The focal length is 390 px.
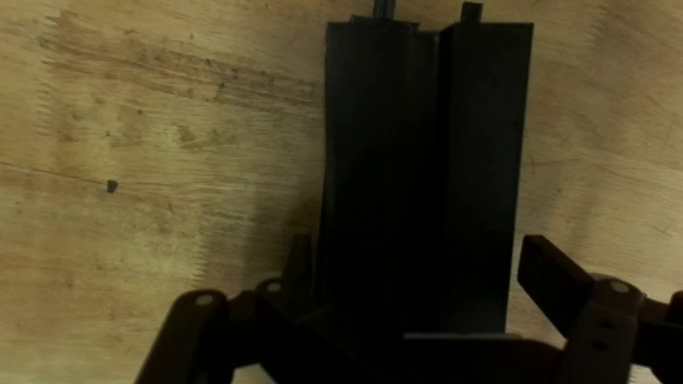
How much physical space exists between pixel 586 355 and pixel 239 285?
0.165 m

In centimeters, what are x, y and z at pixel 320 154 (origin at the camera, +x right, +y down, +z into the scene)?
(-1.1, -2.0, 19.6)

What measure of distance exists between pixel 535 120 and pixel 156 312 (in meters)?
0.222

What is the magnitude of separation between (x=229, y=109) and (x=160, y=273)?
92mm

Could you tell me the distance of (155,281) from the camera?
0.203 meters

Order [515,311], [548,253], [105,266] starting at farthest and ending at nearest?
1. [515,311]
2. [105,266]
3. [548,253]

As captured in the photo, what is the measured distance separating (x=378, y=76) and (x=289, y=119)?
0.209ft

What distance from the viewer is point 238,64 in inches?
7.20

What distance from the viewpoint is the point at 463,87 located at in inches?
5.59

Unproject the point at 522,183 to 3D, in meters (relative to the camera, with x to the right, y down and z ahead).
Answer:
(0.095, -0.005, 0.209)

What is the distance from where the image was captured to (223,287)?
207 millimetres

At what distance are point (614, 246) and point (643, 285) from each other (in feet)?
0.110

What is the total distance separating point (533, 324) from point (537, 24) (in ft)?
0.544

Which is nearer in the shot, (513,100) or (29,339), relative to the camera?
(513,100)

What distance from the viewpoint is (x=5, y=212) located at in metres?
0.188

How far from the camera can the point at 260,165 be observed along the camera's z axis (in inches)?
7.65

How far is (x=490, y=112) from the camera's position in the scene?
0.144 meters

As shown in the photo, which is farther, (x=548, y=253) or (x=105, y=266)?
(x=105, y=266)

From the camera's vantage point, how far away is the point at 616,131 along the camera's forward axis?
8.14 inches

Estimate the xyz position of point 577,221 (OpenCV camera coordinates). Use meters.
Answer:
(0.130, 0.015, 0.218)

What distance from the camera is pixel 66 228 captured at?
0.631 ft

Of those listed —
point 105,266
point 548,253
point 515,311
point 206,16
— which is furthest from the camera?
point 515,311

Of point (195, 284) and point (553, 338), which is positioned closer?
point (195, 284)
